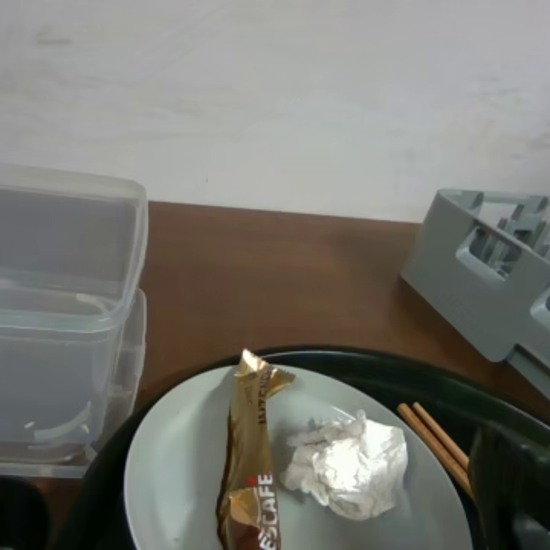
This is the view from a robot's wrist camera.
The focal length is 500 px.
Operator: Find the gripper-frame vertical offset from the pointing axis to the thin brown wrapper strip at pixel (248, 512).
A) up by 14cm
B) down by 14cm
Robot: B
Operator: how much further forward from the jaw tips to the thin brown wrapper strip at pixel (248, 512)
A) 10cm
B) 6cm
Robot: A
